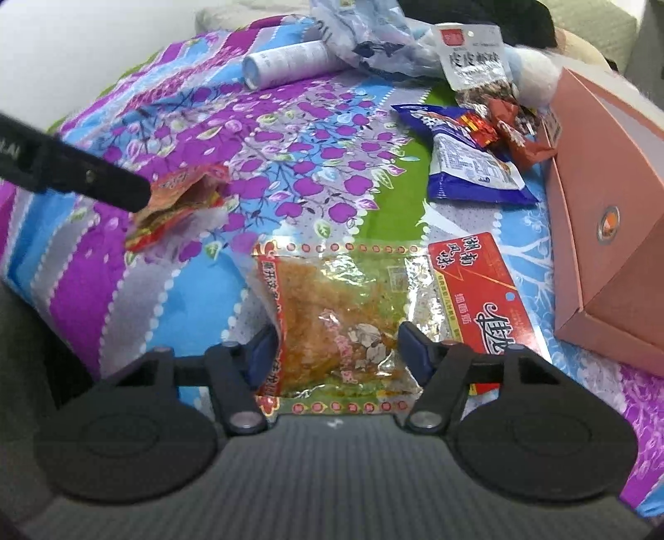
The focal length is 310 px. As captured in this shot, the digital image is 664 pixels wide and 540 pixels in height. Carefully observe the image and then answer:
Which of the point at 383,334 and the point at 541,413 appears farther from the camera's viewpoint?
the point at 383,334

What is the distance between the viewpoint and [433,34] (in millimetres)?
316

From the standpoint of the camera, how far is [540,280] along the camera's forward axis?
0.195m

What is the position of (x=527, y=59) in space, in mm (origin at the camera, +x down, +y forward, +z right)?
(-287, 311, 275)

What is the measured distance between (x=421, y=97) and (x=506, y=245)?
0.823 ft

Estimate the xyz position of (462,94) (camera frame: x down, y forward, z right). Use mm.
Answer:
(-215, 341, 165)

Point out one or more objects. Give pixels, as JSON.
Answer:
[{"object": "clear orange packet", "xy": [340, 316]}]

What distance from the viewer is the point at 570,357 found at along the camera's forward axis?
14.7 centimetres

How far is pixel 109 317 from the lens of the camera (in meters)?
0.161

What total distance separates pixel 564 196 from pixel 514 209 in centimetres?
4.9

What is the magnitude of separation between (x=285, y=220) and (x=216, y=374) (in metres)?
0.144

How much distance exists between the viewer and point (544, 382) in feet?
0.220

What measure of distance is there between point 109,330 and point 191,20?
4.778ft

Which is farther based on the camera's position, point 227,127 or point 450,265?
point 227,127

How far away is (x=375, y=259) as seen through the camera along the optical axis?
187mm

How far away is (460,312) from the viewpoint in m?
0.168

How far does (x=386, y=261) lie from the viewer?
187mm

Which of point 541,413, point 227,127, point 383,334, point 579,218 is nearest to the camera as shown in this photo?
point 541,413
